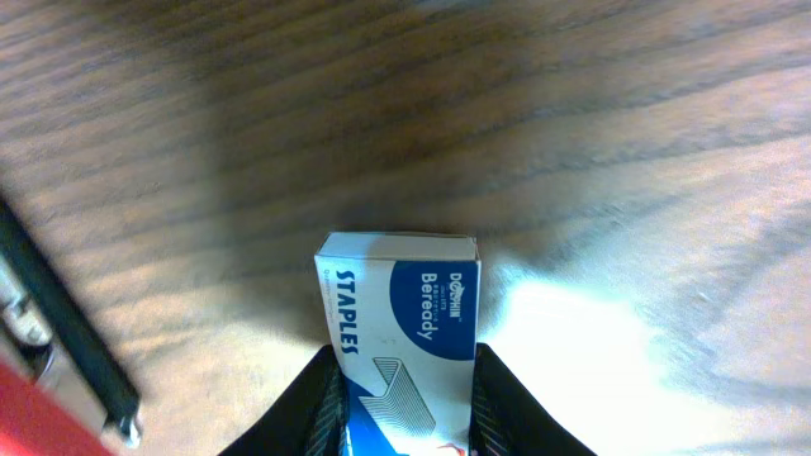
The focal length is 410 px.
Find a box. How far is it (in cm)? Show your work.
Pixel: (398, 279)
Edge pixels: (332, 344), (474, 344)
Apparent span = 474 - 332 = 142 px
Actual span ~ 2.7 cm
Distance from the camera = focal length * actual span / apparent span = 410 * 2.7 / 142 = 7.8 cm
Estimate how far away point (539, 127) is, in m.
0.081
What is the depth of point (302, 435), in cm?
6.6
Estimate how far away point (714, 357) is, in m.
0.099
